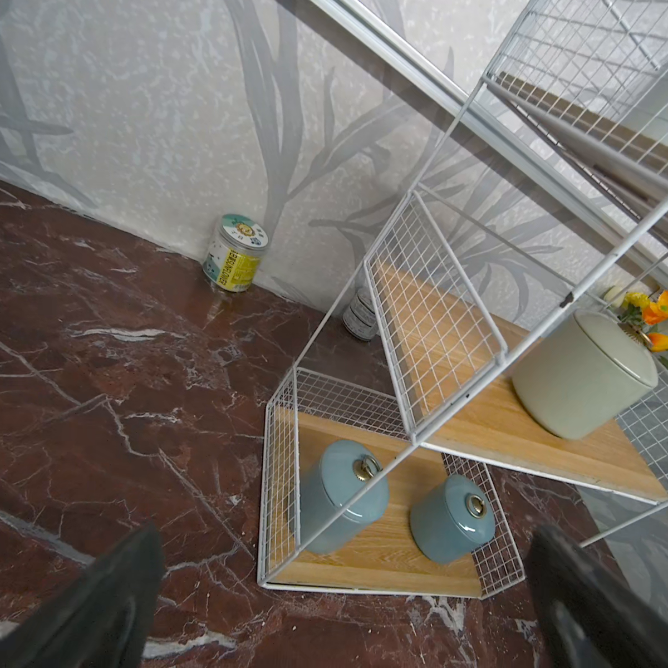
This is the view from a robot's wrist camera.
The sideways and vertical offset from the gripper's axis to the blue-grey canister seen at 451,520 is 12.3 cm right and 28.2 cm down.
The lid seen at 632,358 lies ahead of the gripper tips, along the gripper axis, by 17.1 cm.
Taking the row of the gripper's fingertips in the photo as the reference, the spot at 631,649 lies below it.
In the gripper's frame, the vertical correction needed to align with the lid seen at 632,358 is 4.9 cm down.
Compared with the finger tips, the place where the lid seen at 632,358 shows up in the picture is higher.
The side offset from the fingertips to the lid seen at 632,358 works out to 20.9 cm right.
